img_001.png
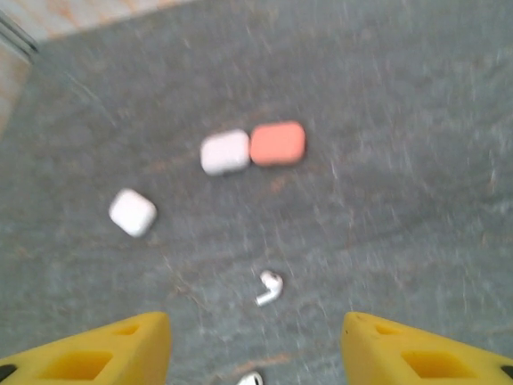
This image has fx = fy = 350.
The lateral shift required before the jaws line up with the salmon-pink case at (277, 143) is 2.3 cm to the right.
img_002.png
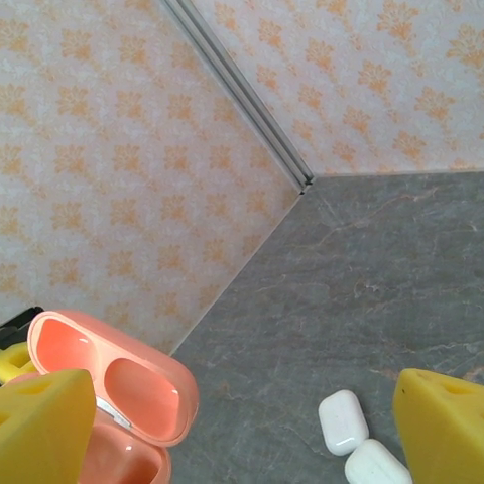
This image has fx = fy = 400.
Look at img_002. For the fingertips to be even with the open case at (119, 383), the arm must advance 1.6 cm.
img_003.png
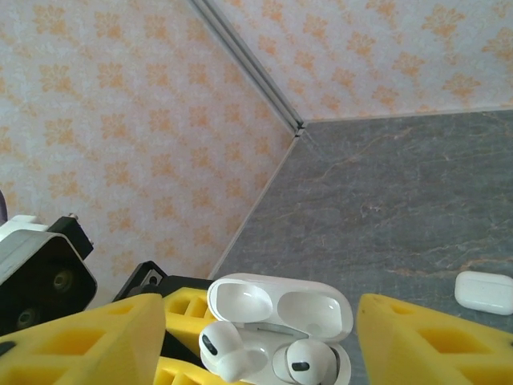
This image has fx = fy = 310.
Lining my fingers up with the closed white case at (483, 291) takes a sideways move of 25.7 cm to the right.
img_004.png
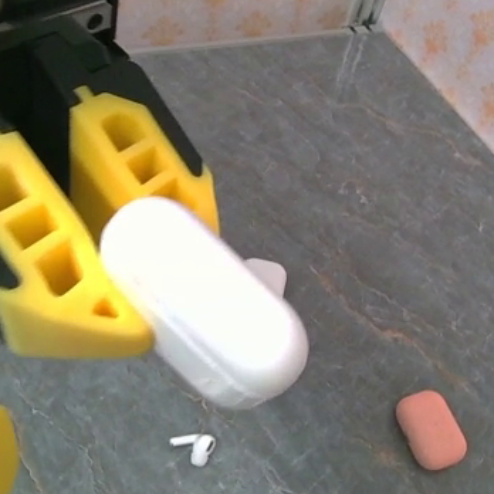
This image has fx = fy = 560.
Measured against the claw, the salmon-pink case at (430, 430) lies right.
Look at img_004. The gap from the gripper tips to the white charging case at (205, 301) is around 4.6 cm.
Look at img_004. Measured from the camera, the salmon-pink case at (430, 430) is 43.8 cm away.
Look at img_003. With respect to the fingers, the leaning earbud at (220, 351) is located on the left.
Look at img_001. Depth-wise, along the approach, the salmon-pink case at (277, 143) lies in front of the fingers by 28.7 cm.
